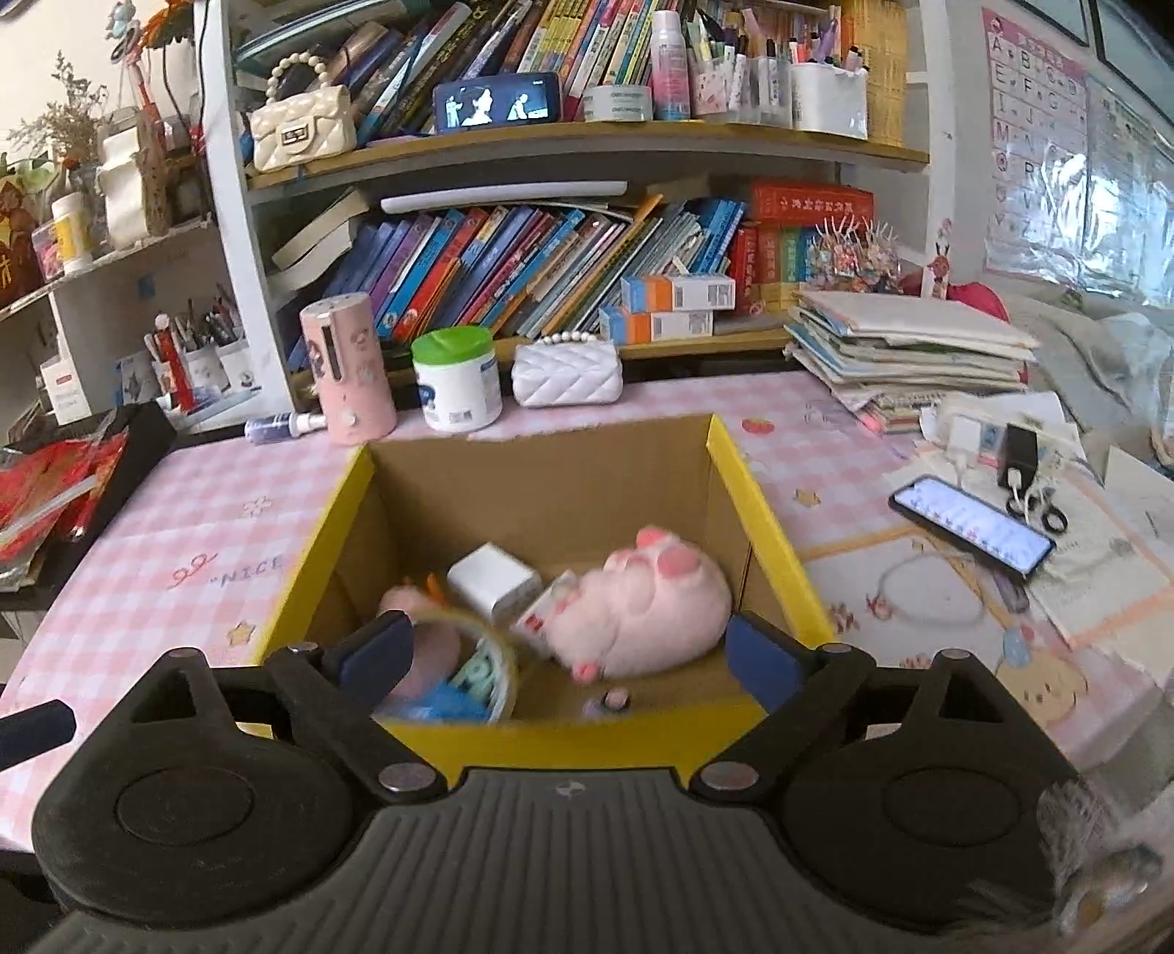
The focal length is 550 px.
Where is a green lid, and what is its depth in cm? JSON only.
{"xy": [446, 346], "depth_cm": 56.6}
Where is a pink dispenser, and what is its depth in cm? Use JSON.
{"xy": [336, 326], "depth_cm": 51.9}
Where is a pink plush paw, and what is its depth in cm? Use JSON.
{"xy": [679, 561], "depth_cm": 28.1}
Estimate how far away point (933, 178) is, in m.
0.56
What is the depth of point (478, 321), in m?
0.70
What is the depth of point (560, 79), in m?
0.54
